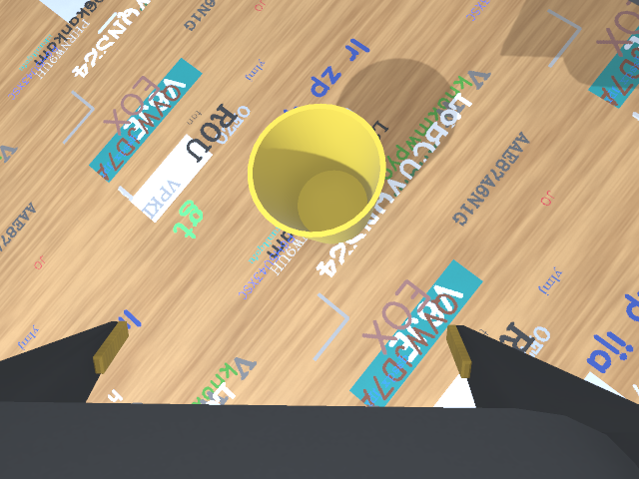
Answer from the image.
1. Depth of pixel x=391, y=46 from the viewer (centimeters)?
38.4 centimetres.
2. Tell me the distance from the viewpoint to pixel x=317, y=300. (in centimeters)
35.5 centimetres.
3. Please tell me the depth of the cup at x=318, y=173 as seen from the camera. (in centimeters)
36.7 centimetres.
4. Give me the depth of pixel x=272, y=325. (in centimeters)
35.6 centimetres.
5. When you look at this photo, can you tell me which of the two, pixel x=520, y=225 or pixel x=184, y=55, is positioned farther away from the camera that took it?
Pixel x=184, y=55.
6. Work out how far pixel x=395, y=58 is from the cup at x=318, y=173. (in centimeters)
10.1 centimetres.
7. What's the spatial distance between pixel x=317, y=300 and pixel x=520, y=225 (centimeters)?
14.1 centimetres.
